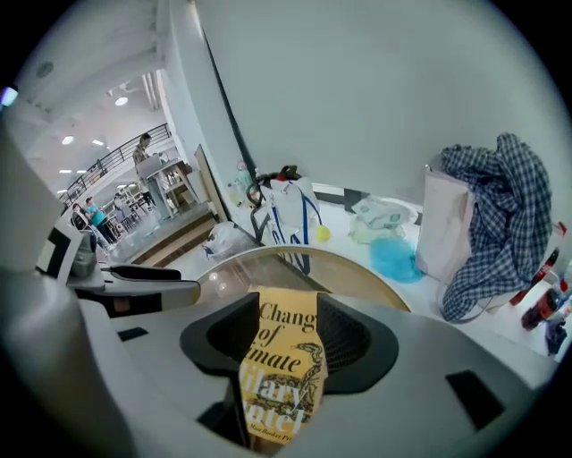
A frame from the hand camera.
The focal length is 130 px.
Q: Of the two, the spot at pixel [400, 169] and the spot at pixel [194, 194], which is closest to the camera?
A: spot at pixel [400, 169]
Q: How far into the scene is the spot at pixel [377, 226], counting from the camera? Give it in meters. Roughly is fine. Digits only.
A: 0.34
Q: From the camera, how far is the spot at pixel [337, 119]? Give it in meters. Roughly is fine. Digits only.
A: 0.36
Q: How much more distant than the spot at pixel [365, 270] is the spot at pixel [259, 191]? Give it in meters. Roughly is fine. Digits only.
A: 0.61
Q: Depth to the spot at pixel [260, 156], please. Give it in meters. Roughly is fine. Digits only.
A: 0.89
